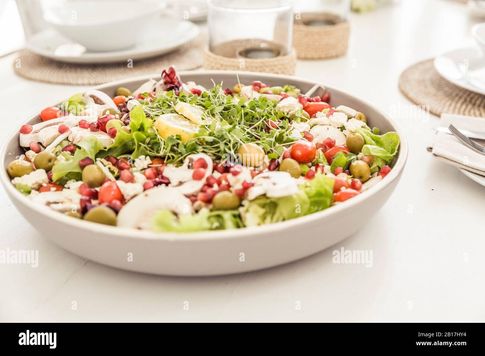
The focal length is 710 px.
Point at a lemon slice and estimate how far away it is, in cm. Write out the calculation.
Pixel: (175, 126)
Edges: (155, 122), (196, 130)
Size in pixels = √((196 − 155)² + (130 − 122)²) = 42 px
True size ≈ 3.6 cm
Distance from the camera = focal length × true size / size in pixels = 710 × 3.6 / 42 = 60.9 cm
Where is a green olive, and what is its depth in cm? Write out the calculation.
Pixel: (101, 215)
Edges: (84, 214), (116, 217)
Size in pixels = √((116 − 84)² + (217 − 214)²) = 32 px
True size ≈ 2.2 cm
Distance from the camera = focal length × true size / size in pixels = 710 × 2.2 / 32 = 48.8 cm
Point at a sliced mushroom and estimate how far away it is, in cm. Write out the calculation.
Pixel: (152, 206)
Edges: (117, 218), (189, 199)
Size in pixels = √((189 − 117)² + (218 − 199)²) = 74 px
True size ≈ 5.3 cm
Distance from the camera = focal length × true size / size in pixels = 710 × 5.3 / 74 = 50.9 cm
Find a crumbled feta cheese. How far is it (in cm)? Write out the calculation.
Pixel: (32, 179)
Edges: (11, 182), (47, 177)
Size in pixels = √((47 − 11)² + (182 − 177)²) = 36 px
True size ≈ 2.8 cm
Distance from the camera = focal length × true size / size in pixels = 710 × 2.8 / 36 = 55.2 cm
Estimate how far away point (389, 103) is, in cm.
83.8
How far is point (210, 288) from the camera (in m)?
0.521
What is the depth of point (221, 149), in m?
0.568
